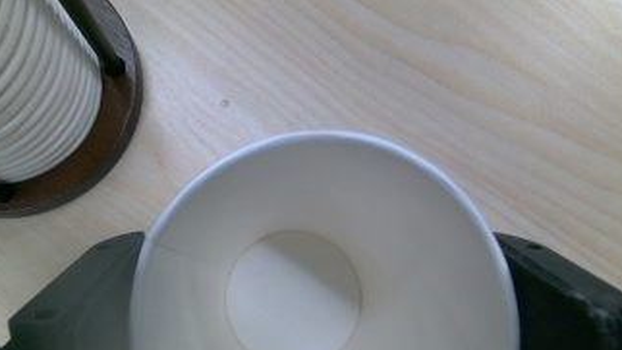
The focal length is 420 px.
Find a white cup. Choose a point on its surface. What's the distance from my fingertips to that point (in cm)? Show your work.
Where the fingertips would meet: pixel (308, 259), depth ~ 11.2 cm
White cup: pixel (325, 316), depth ~ 16.5 cm
Ahead = object depth - fingertip depth = 16.5 - 11.2 = 5.3 cm
Right of the fingertips ~ 1.1 cm
Down from the fingertips ~ 2.6 cm
Straight-line distance = sqrt(ahead**2 + right**2 + down**2) = sqrt(5.3**2 + 1.1**2 + 2.6**2) = 6.0 cm
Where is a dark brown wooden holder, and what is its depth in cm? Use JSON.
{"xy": [55, 186], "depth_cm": 15.9}
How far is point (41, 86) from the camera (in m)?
0.123
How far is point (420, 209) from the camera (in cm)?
9.6
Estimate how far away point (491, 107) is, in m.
0.180
